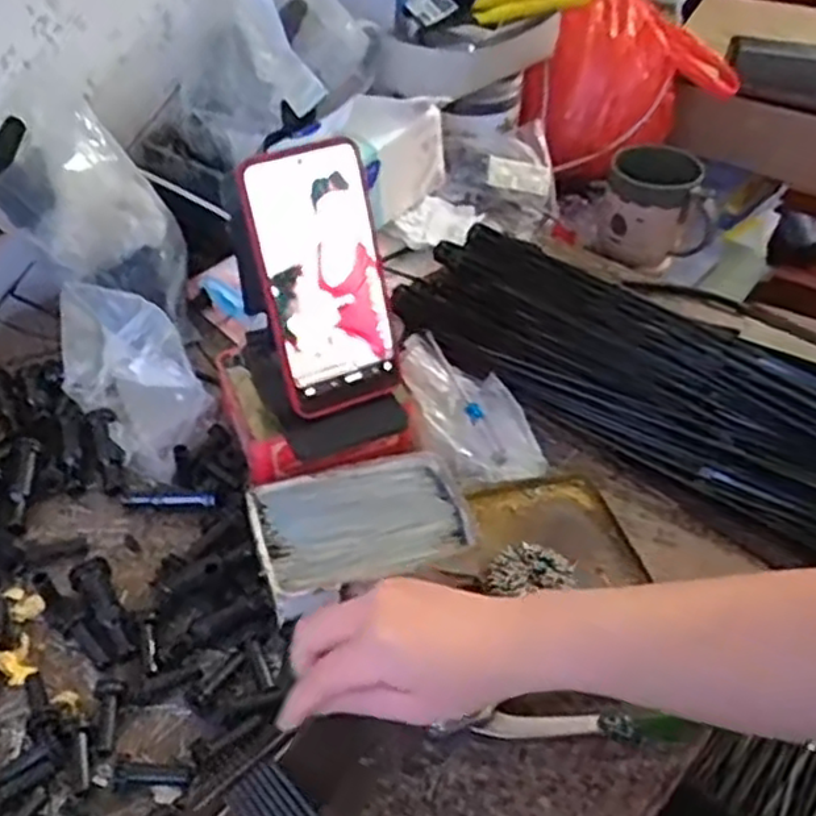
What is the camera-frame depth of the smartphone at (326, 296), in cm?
50.7
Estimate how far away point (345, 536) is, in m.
0.493
